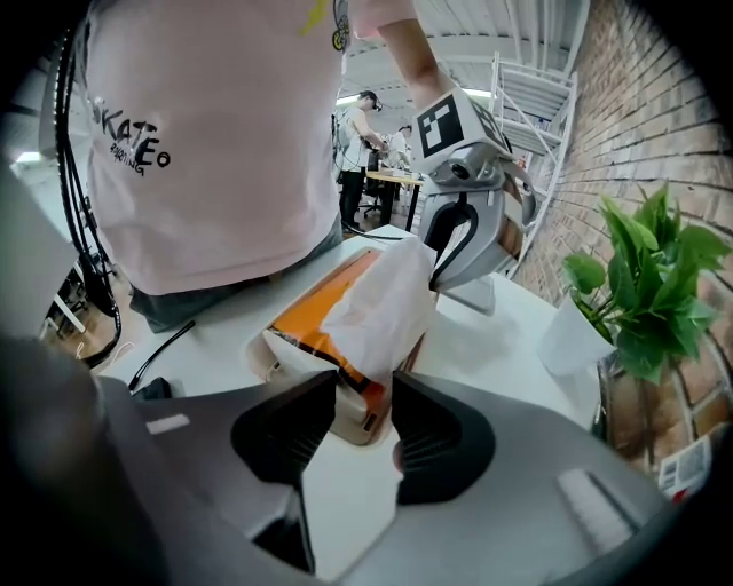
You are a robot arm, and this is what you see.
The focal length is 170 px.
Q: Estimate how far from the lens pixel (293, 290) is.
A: Its depth is about 0.266 m.
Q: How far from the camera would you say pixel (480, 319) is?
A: I'd say 0.233 m.
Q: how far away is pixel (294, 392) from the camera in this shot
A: It's 0.070 m away.
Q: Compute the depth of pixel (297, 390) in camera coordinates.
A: Estimated at 0.072 m.
